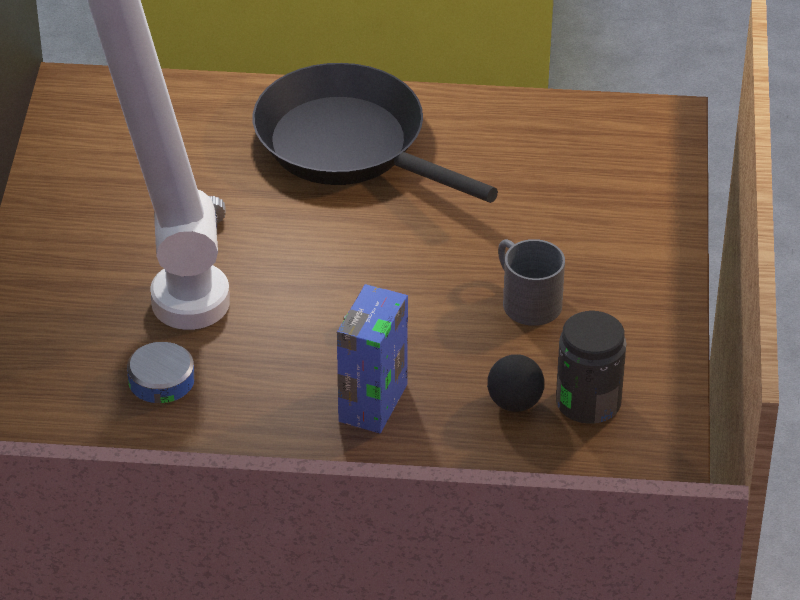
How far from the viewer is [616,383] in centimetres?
335.8

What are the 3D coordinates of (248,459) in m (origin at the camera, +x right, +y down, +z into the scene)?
(-0.162, 0.171, 2.873)

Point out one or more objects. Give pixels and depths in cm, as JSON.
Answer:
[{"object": "ball", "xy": [515, 383], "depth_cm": 336.2}, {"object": "jar", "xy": [591, 367], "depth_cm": 332.1}]

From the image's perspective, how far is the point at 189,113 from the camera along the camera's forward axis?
3842 millimetres

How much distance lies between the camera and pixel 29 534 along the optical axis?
296.4 cm

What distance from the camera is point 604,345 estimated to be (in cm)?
331.7

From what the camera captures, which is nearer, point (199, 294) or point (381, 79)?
point (199, 294)

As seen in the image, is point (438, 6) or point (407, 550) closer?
point (407, 550)

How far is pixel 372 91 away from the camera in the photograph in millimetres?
3851

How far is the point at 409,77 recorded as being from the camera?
504.6cm

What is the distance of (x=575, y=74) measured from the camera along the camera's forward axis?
511.5 centimetres

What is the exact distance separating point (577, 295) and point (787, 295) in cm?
118.7

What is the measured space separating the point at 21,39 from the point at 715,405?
1.17m

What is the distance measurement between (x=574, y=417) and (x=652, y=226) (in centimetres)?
39.5

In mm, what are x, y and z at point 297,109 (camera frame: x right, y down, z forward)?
(-147, -273, 3843)

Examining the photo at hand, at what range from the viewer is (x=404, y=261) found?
3616 mm

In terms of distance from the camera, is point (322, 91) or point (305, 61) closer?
point (322, 91)

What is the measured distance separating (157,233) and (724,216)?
5.400 feet
